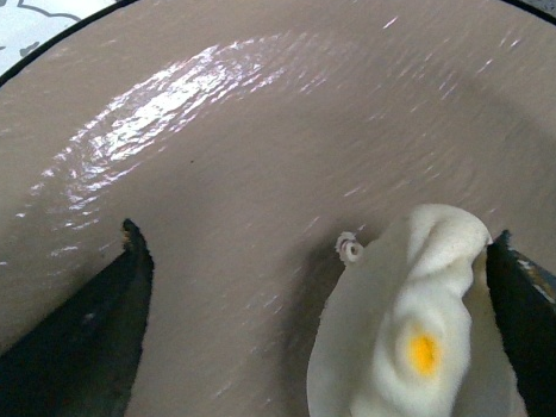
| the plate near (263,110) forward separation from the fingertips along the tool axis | 8 centimeters |
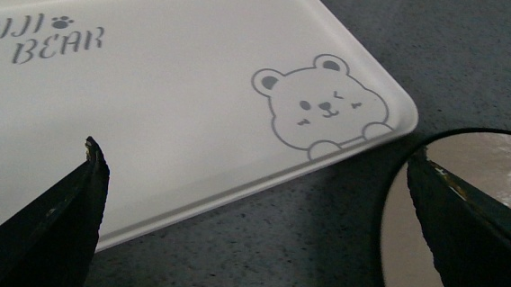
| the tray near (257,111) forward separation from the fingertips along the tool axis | 18 centimeters |
